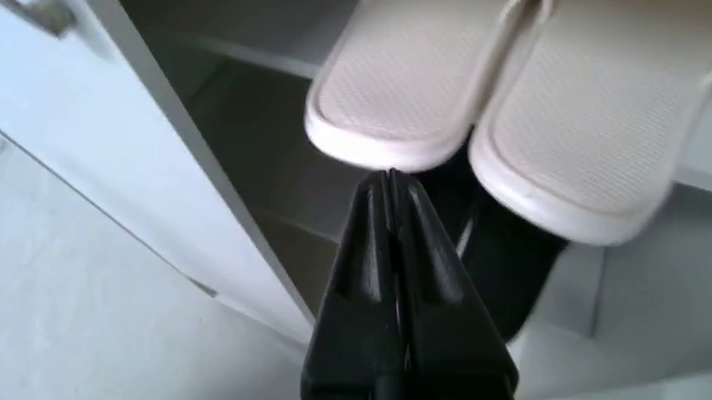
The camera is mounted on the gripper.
Looking at this photo, would you say the white slippers at (505, 105) is nearer to the camera than the spot at pixel (220, 309)?
Answer:
yep
Does the spot at pixel (522, 266) or the spot at pixel (421, 29) sit farther from the camera?
Answer:
the spot at pixel (522, 266)
Which of these is closer to the viewer: the spot at pixel (448, 172) or the spot at pixel (332, 17)?
Answer:
the spot at pixel (332, 17)
distance camera the spot at pixel (189, 386)
Answer:
73.6 centimeters
Tell me the distance between the camera and the spot at pixel (565, 74).
Answer:
16.6 centimeters
